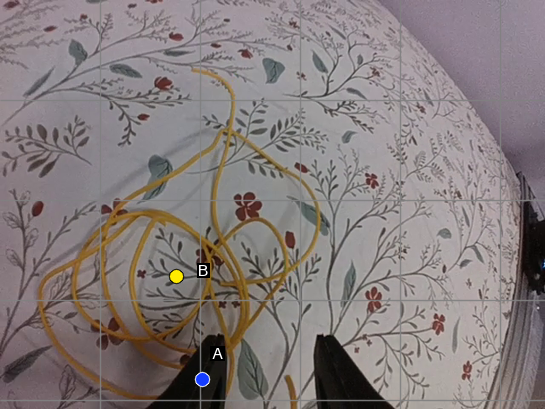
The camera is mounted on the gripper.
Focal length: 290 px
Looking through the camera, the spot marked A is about 66 millimeters away.
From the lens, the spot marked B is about 123 millimeters away.
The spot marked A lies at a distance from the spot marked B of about 64 millimeters.
